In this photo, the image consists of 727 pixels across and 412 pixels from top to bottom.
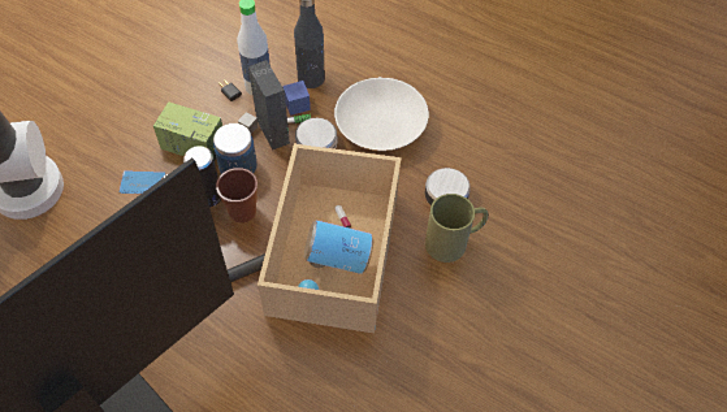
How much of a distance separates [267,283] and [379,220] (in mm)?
302

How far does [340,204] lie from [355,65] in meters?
0.37

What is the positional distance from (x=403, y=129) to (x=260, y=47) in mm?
334

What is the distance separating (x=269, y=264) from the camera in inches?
51.19

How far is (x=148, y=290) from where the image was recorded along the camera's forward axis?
101.5 centimetres

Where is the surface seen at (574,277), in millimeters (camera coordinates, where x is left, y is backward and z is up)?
(-384, -1414, -131)

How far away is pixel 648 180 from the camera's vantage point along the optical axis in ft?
5.04

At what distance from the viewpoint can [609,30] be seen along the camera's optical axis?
1.76 meters

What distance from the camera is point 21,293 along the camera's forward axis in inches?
32.31

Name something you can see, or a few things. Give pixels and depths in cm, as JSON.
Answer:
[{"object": "can", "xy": [316, 133], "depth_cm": 154.4}, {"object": "cup", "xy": [238, 189], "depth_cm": 146.4}, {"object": "bowl", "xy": [381, 113], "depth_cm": 161.5}, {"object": "card", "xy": [139, 181], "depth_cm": 151.4}]

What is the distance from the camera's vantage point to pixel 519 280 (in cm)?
140.9

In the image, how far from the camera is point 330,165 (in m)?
1.45

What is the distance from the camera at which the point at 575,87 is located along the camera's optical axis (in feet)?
5.47

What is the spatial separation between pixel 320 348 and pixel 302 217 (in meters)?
0.27

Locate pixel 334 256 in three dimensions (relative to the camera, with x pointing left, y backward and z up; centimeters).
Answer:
(5.0, -132.3, -8.8)
